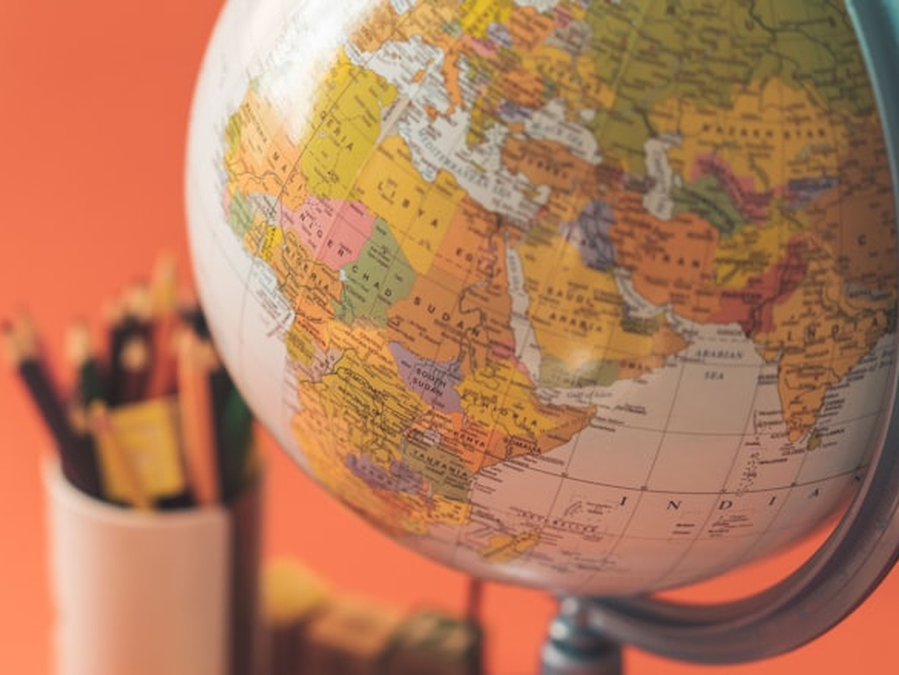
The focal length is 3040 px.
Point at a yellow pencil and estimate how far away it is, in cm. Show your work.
Position in the image: (197, 421)
Edge pixels: (186, 329), (206, 503)
Span in the image = sqrt((206 - 186)^2 + (503 - 329)^2) = 175 px
Actual span ≈ 7.0 cm
Distance from the camera = focal length * actual span / span in the image = 3040 * 7.0 / 175 = 121.6 cm
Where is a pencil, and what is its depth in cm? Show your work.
Position in the image: (49, 404)
Edge pixels: (11, 322), (92, 493)
Span in the image = sqrt((92 - 11)^2 + (493 - 322)^2) = 189 px
Actual span ≈ 7.5 cm
Distance from the camera = focal length * actual span / span in the image = 3040 * 7.5 / 189 = 120.6 cm
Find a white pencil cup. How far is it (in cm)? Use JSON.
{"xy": [151, 614], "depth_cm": 121.6}
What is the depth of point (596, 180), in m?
0.955
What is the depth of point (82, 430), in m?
1.219
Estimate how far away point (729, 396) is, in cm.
97.4
